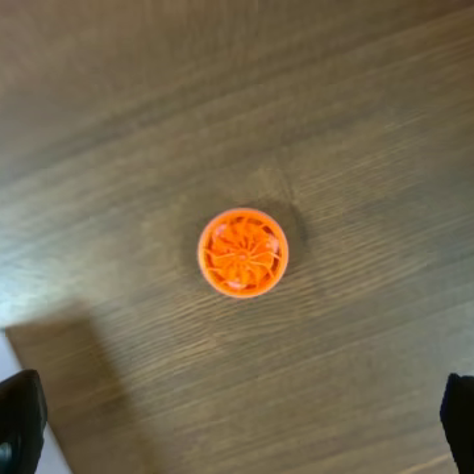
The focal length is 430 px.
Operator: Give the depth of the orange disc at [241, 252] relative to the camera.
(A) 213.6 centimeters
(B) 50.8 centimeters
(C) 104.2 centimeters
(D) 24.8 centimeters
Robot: D
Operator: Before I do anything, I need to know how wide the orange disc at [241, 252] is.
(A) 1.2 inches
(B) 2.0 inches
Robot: B
